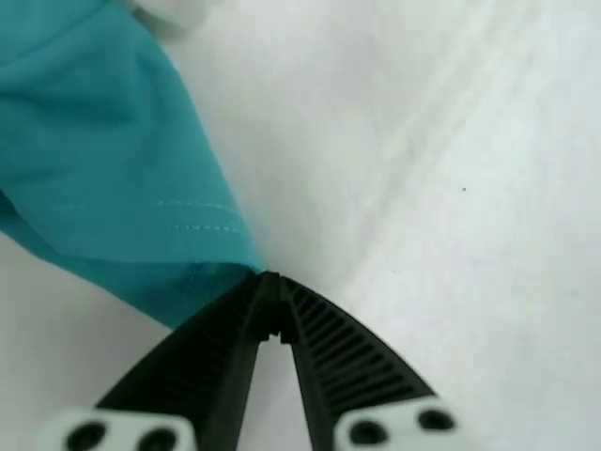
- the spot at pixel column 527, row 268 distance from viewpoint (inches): 5
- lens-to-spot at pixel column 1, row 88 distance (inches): 4
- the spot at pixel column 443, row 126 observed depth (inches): 5
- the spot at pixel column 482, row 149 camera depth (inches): 5
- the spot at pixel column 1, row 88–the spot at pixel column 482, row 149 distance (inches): 5
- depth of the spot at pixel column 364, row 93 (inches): 5
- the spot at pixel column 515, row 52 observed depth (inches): 4
